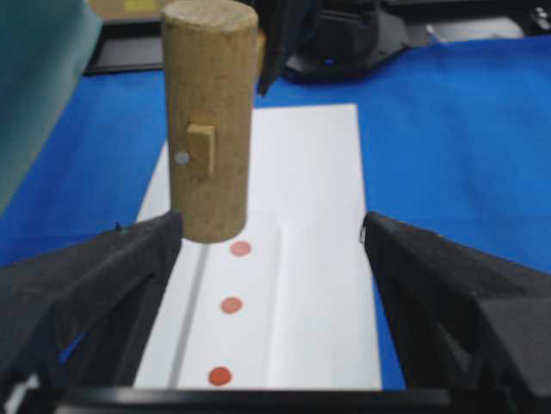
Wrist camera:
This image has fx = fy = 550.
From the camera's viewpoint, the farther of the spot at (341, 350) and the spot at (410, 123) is the spot at (410, 123).
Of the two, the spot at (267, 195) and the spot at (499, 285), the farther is the spot at (267, 195).
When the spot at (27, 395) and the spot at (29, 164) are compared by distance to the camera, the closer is the spot at (27, 395).
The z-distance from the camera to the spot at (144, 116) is 0.677 m.
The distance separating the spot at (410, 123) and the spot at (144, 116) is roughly 0.319 m.
